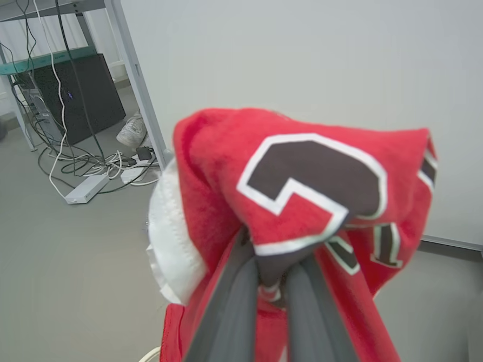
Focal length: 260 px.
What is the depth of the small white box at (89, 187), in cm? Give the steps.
Actual size ≈ 19.1 cm
Opposite edges: (71, 203), (104, 174)
Apparent size = √((104 − 71)² + (203 − 174)²) = 44 px
Depth = focal length × actual size ÷ apparent size = 260 × 19.1 ÷ 44 = 112.9 cm
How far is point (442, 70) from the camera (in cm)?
46.5
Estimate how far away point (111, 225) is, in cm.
93.8
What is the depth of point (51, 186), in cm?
122.0
